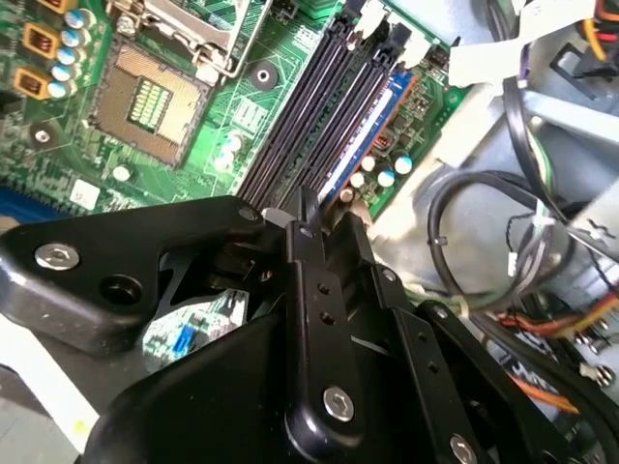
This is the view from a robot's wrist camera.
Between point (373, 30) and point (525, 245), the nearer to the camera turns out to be point (373, 30).
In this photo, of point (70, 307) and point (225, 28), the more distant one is point (225, 28).
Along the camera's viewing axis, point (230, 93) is 16.7 cm out.
